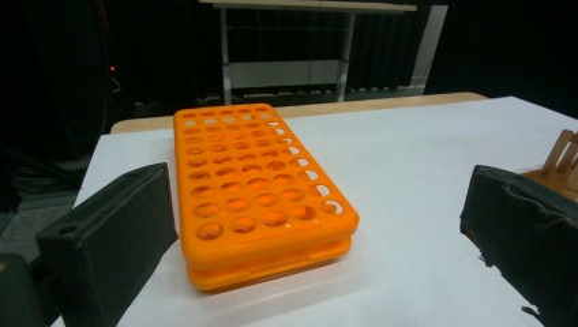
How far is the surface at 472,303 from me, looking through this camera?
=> Somewhere near 0.22 m.
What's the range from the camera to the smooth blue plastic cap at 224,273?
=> I don't see any smooth blue plastic cap in this image.
